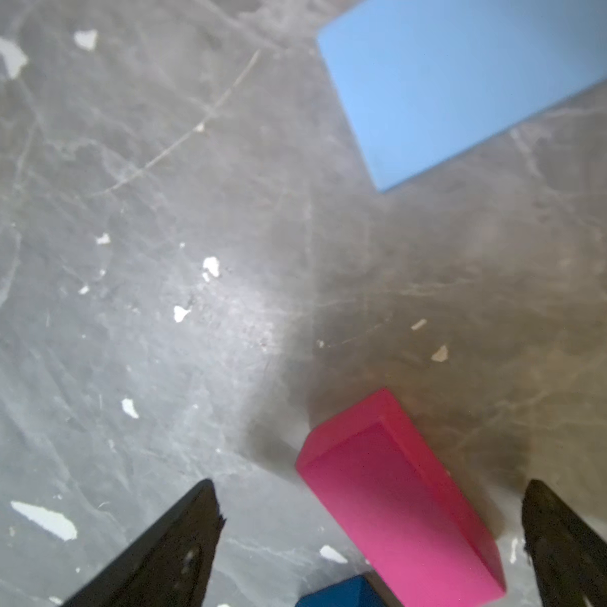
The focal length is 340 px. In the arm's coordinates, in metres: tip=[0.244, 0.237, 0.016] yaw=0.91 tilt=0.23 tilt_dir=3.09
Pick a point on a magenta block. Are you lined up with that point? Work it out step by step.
Magenta block: pixel (367, 464)
Where the gripper would land: (357, 497)
Error right in the picture ≈ 0.003 m
Error up in the picture ≈ 0.014 m
Picture right, in the arm's axes = (cos(yaw), sin(yaw)) = (cos(0.91), sin(0.91)) = (0.614, 0.790)
Picture up, in the arm's axes = (-sin(yaw), cos(yaw)) = (-0.790, 0.614)
Move = error right × picture right + error up × picture up = 0.003 × (0.614, 0.790) + 0.014 × (-0.790, 0.614) = (-0.009, 0.011) m
Goal = tip + move = (0.244, 0.237) + (-0.009, 0.011) = (0.235, 0.248) m
Length of the move = √((-0.009)² + 0.011²) = 0.014 m
Lined up (within 0.02 m)? 0.014 < 0.02, so yes
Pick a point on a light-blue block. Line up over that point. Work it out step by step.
Light-blue block: pixel (445, 70)
Where the gripper would land: (357, 497)
Error right in the picture ≈ 0.016 m
Error up in the picture ≈ 0.096 m
Picture right, in the arm's axes = (cos(yaw), sin(yaw)) = (cos(0.91), sin(0.91)) = (0.614, 0.790)
Picture up, in the arm's axes = (-sin(yaw), cos(yaw)) = (-0.790, 0.614)
Move = error right × picture right + error up × picture up = 0.016 × (0.614, 0.790) + 0.096 × (-0.790, 0.614) = (-0.066, 0.072) m
Goal = tip + move = (0.244, 0.237) + (-0.066, 0.072) = (0.178, 0.309) m
Length of the move = √((-0.066)² + 0.072²) = 0.098 m
Lined up already (within 0.02 m)? 0.098 ≥ 0.02, so no
